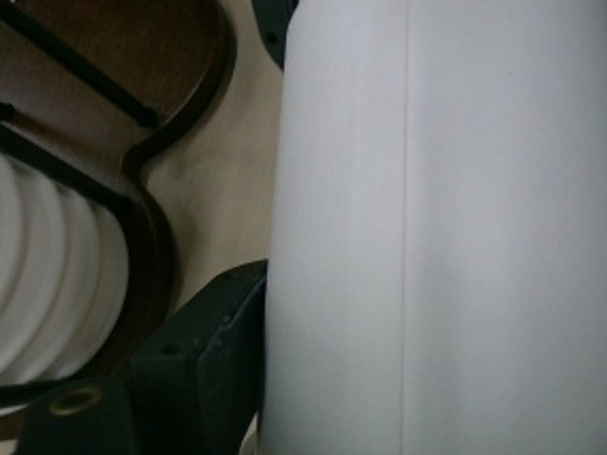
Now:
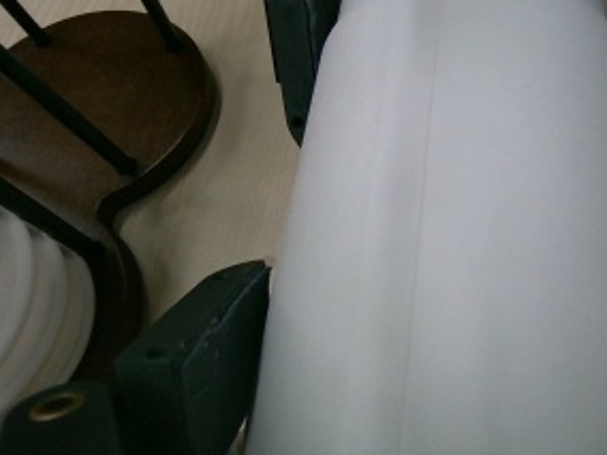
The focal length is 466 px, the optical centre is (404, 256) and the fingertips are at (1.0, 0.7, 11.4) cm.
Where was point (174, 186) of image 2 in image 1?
[195, 136]
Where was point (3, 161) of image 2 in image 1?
[28, 116]
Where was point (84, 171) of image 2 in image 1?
[106, 125]
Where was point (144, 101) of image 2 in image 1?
[158, 47]
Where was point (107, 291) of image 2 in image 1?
[139, 243]
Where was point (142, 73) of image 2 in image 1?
[153, 17]
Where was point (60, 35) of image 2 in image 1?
out of view
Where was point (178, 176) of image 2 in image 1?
[198, 125]
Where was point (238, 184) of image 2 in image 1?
[258, 133]
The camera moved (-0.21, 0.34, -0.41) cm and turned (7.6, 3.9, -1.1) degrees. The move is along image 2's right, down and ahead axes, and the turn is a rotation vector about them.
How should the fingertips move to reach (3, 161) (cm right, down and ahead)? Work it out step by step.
Same point in image 1: (28, 116)
Lens distortion: small
With the camera's turn undone = (28, 116) rotated by (-7.6, -3.9, 1.1) degrees = (-12, 167)
Shift in x = -12 - 3 = -15 px
Pixels from centre = -12 - 404 = -416 px
Depth = (focal length · move right - pixels from centre · move ahead) / shift = (466 · (-0.21) - (-416) · (-0.41)) / (-15) = (-97.86 - 170.56) / (-15) = -268.42 / (-15) = 17.9 cm
Right of the camera ≈ -15.6 cm
Down from the camera ≈ -3.7 cm
Offset = (right, down, depth) - fingertips = (-15.6, -3.7, 17.9) - (1.0, 0.7, 11.4) = (-16.6, -4.4, 6.5) cm
Is that point where the fingertips would close? no
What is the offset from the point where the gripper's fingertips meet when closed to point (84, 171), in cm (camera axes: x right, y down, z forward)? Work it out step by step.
Same point in image 1: (106, 125)
Lens distortion: small
With the camera's turn undone = (106, 125) rotated by (-7.6, -3.9, 1.1) degrees = (71, 179)
Shift in x = 71 - 84 = -13 px
Pixels from centre = 71 - 404 = -333 px
Depth = (focal length · move right - pixels from centre · move ahead) / shift = (466 · (-0.21) - (-333) · (-0.41)) / (-13) = (-97.86 - 136.53) / (-13) = -234.39 / (-13) = 18.0 cm
Right of the camera ≈ -12.5 cm
Down from the camera ≈ -3.3 cm
Offset = (right, down, depth) - fingertips = (-12.5, -3.3, 18.0) - (1.0, 0.7, 11.4) = (-13.5, -4.0, 6.6) cm
Is that point where the fingertips would close? no
